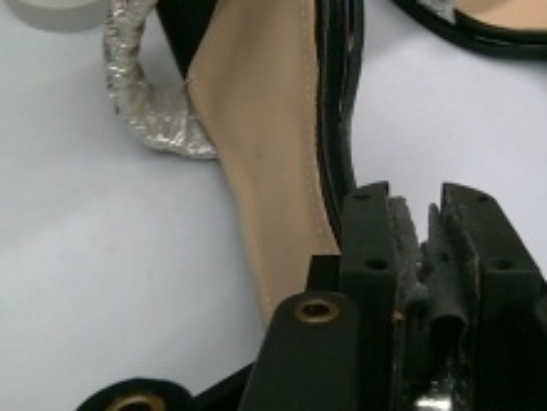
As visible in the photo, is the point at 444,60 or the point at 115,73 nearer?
the point at 115,73

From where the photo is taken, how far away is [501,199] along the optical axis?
0.209 meters

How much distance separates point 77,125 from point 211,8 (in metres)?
0.066

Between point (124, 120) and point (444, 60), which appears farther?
point (444, 60)

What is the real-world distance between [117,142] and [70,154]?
16mm

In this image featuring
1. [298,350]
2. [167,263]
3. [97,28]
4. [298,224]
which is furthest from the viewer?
[97,28]

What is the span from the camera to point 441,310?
0.256 feet

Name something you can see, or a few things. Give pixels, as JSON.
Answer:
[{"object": "glittery silver band", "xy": [174, 125]}]

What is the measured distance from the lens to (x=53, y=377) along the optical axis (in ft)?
0.543

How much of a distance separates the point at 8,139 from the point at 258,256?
10.3 centimetres

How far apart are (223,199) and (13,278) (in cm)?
6.9

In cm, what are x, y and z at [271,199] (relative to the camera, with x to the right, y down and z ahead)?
(0.0, -0.2, 17.1)

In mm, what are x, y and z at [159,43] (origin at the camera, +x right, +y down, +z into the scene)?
(-47, -70, 242)

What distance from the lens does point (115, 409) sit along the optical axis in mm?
64

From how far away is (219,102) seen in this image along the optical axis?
199mm

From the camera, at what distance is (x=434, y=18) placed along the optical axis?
25.6cm

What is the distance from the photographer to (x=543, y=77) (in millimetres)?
252

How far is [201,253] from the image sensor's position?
0.620ft
